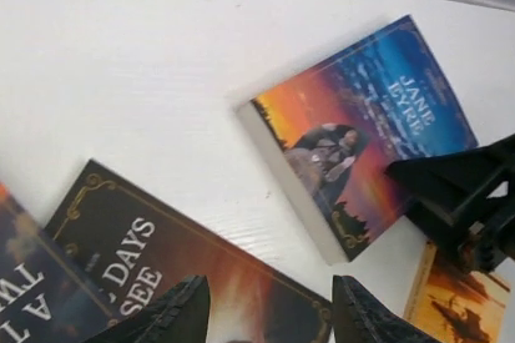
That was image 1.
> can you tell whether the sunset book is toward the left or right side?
Right.
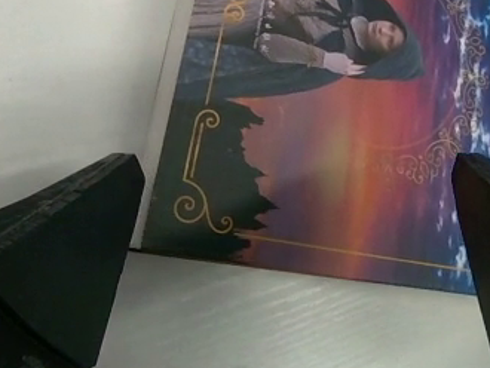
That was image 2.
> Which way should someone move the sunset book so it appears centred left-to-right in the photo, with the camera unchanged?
Left.
